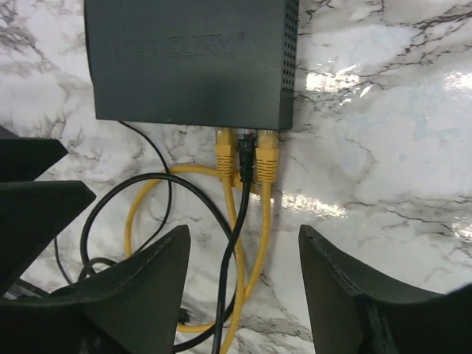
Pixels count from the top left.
1. how far do the fingers have to go forward to get to the switch at (191,63)
approximately 0.111 m
2. is the switch at (191,63) on the gripper's right side
True or false?
false
3. Does the black plug at (247,151) lie closer than 0.12 m to the tips of the claw? True or false?
true
